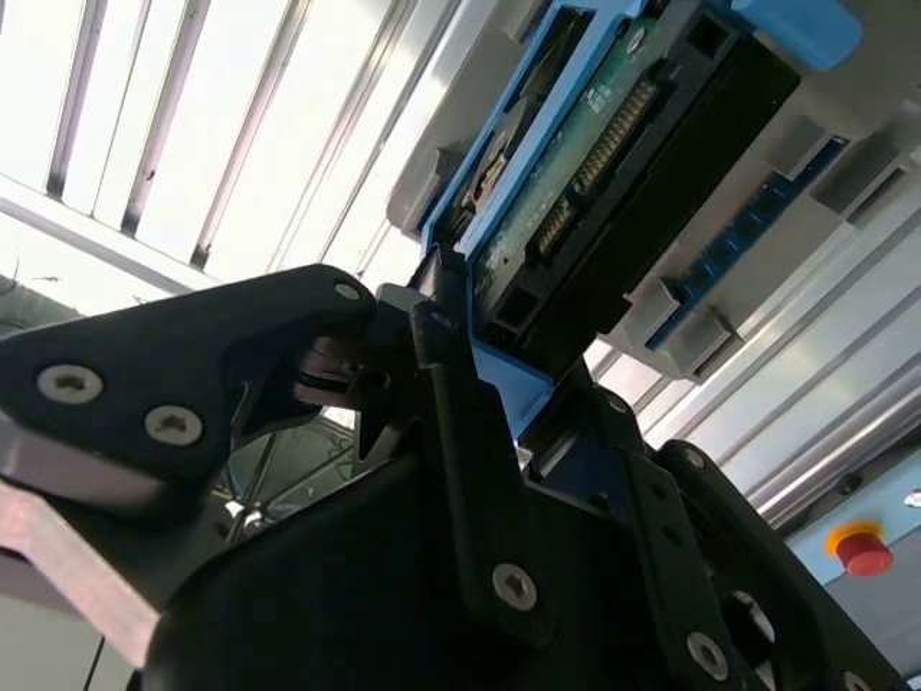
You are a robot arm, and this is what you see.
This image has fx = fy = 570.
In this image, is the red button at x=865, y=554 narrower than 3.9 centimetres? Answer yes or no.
yes
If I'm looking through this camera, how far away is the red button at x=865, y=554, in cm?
approx. 36.4 centimetres
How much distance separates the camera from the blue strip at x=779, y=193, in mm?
approx. 271 millimetres
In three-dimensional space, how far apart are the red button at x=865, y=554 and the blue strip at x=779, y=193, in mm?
approx. 253 millimetres
